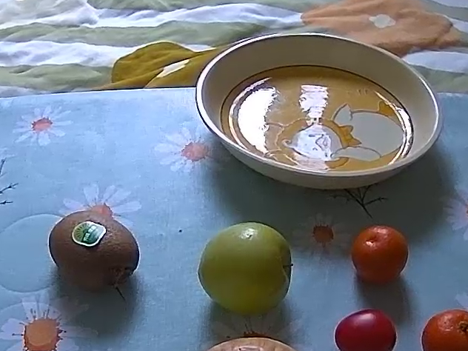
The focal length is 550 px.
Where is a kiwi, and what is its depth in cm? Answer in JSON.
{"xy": [95, 252], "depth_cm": 32.8}
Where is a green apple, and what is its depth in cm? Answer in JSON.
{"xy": [243, 272], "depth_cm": 30.8}
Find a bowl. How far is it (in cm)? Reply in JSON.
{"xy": [309, 109], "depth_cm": 45.5}
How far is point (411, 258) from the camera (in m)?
0.36
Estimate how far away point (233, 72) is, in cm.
47.1
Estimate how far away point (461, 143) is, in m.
0.44
